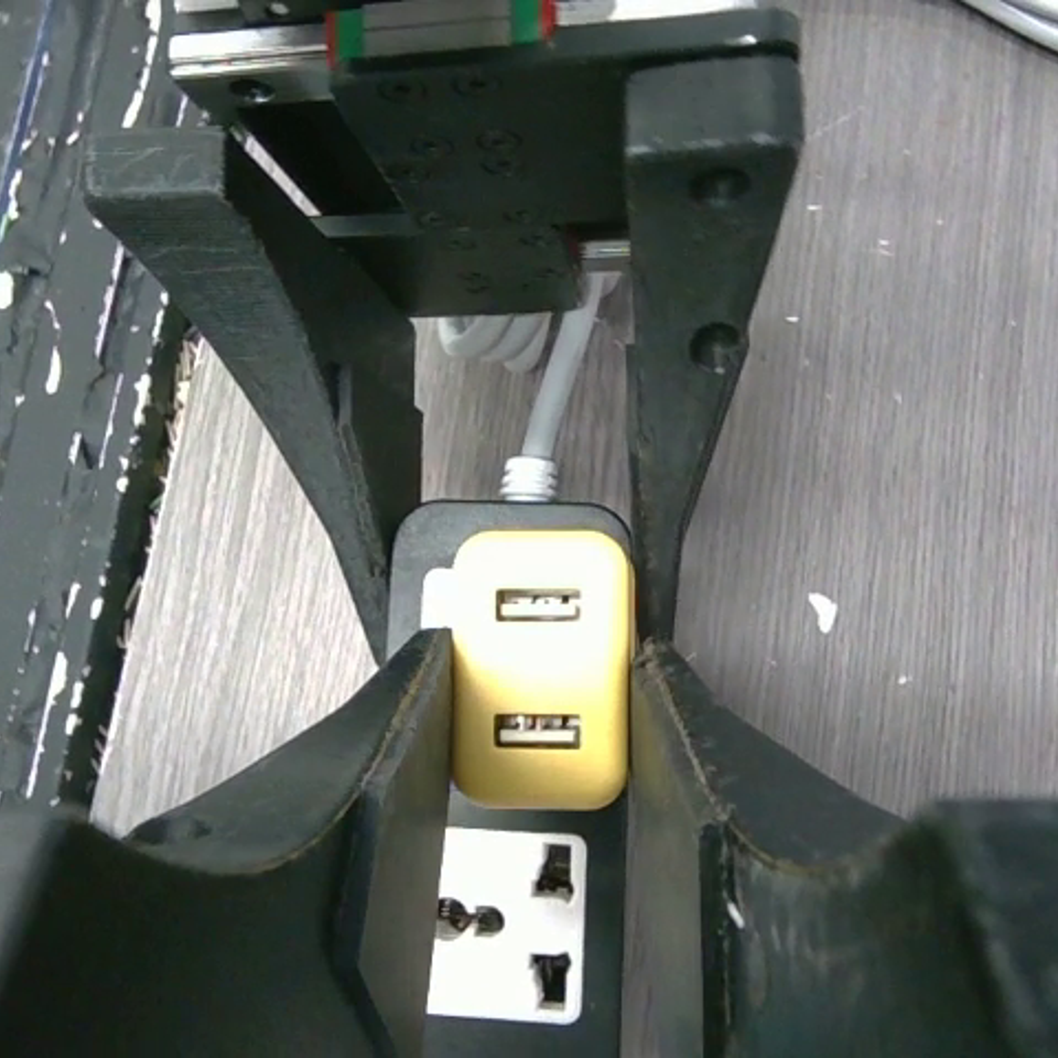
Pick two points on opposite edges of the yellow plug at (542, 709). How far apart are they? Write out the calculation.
Real size ~ 3.9 cm
Endpoints: (542, 532), (542, 807)
Apparent size = 807 - 532 = 275 px
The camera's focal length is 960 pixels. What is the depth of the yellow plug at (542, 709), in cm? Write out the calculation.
Distance from the camera = focal length * real size / apparent size = 960 * 3.9 / 275 = 13.6 cm
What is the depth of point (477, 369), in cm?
27.6
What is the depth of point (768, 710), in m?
0.25
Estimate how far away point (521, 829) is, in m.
0.18
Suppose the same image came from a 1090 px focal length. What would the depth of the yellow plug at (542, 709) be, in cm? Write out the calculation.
Distance from the camera = focal length * real size / apparent size = 1090 * 3.9 / 275 = 15.5 cm
